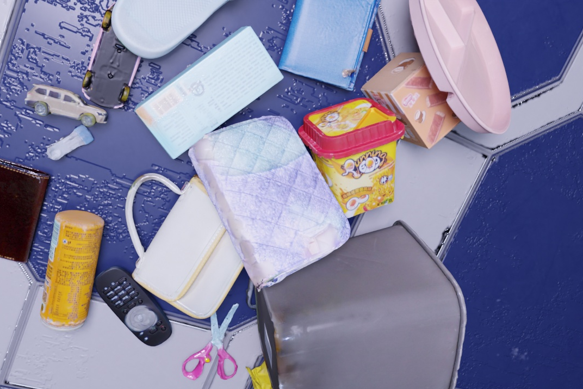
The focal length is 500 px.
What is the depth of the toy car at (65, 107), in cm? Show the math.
Opposite edges: (26, 96), (107, 115)
True span ≈ 9.8 cm
Apparent span = √((107 - 26)² + (115 - 96)²) = 83 px
Depth = focal length × true span / apparent span = 500 × 9.8 / 83 = 59.0 cm
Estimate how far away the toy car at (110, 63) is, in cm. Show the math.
Opposite edges: (113, 5), (84, 95)
True span ≈ 11.0 cm
Apparent span = √((113 - 84)² + (95 - 5)²) = 95 px
Depth = focal length × true span / apparent span = 500 × 11.0 / 95 = 57.9 cm
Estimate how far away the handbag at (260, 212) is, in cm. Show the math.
Opposite edges: (235, 123), (307, 265)
True span ≈ 19.4 cm
Apparent span = √((307 - 235)² + (265 - 123)²) = 159 px
Depth = focal length × true span / apparent span = 500 × 19.4 / 159 = 61.0 cm
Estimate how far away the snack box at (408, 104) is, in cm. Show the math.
Opposite edges: (384, 66), (445, 135)
True span ≈ 12.1 cm
Apparent span = √((445 - 384)² + (135 - 66)²) = 92 px
Depth = focal length × true span / apparent span = 500 × 12.1 / 92 = 65.8 cm
